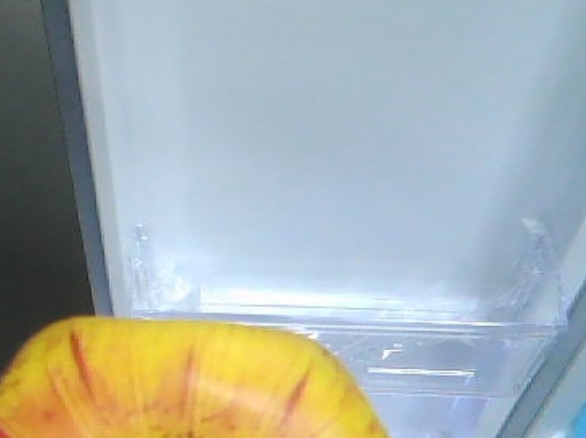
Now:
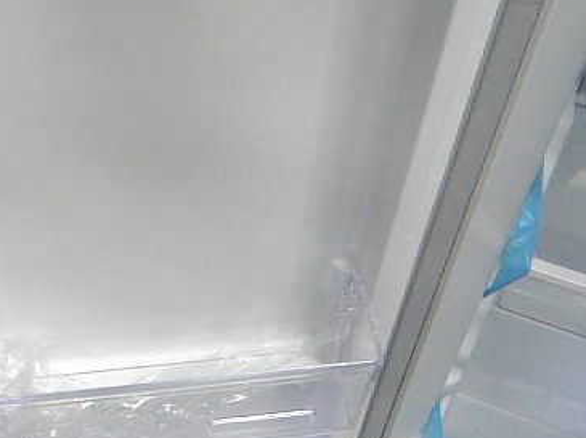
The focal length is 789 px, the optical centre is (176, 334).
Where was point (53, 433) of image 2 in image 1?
hidden
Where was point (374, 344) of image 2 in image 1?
[558, 308]
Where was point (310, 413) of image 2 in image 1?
[470, 374]
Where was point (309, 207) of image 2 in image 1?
[508, 159]
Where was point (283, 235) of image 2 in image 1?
[474, 186]
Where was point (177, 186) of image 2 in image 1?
[375, 123]
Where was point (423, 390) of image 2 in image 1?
out of view
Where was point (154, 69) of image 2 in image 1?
out of view
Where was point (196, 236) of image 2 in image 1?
[384, 177]
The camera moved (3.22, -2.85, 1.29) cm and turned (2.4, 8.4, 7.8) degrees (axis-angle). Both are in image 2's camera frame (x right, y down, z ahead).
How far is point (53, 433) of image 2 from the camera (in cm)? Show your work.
In image 1: hidden, so can't triangulate
Depth ≈ 54.6 cm
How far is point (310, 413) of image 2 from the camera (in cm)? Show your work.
In image 1: (470, 374)
Lens distortion: small
With the camera's turn undone = (470, 374) rotated by (-2.4, -8.4, -7.8) degrees = (350, 374)
Parallax in x = 350 - 310 = 40 px
Pixels from centre = 350 - 176 = 174 px
Depth = (focal length · move right - pixels from centre · move ahead) / parallax = (789 · 3.22 - 174 · 1.29) / 40 = (2540.58 - 224.46) / 40 = 2316.12 / 40 = 57.9 cm
